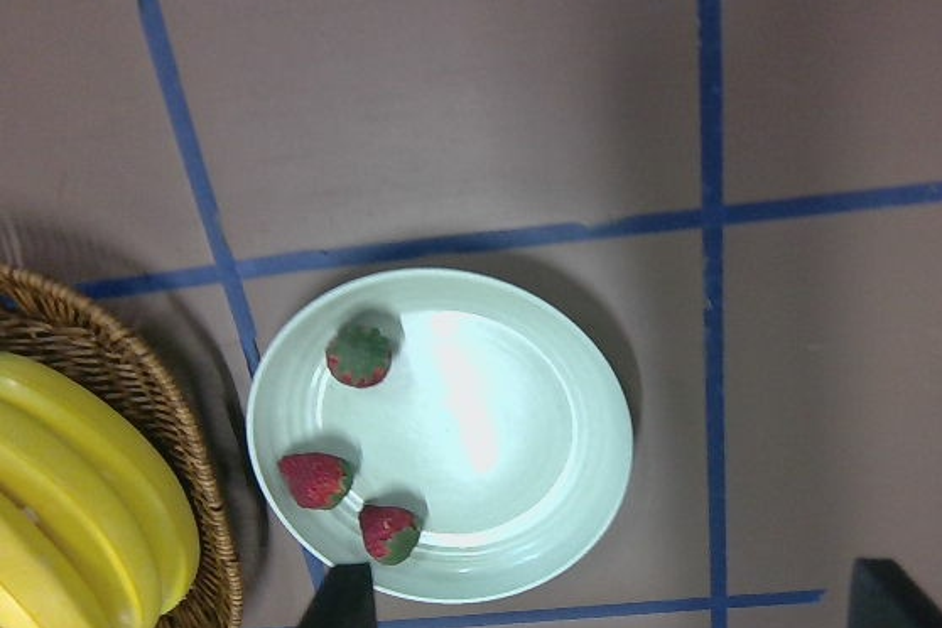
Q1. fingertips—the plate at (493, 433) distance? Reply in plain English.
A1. I'd put it at 0.26 m.

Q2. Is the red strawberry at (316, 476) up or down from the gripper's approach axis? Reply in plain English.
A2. The gripper should go down.

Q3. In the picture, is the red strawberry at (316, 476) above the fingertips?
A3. Yes.

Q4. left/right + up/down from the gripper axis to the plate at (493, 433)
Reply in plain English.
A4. You'd move 0.05 m to the left and 0.04 m down.

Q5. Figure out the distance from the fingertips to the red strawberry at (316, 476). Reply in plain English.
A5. The gap is 0.28 m.

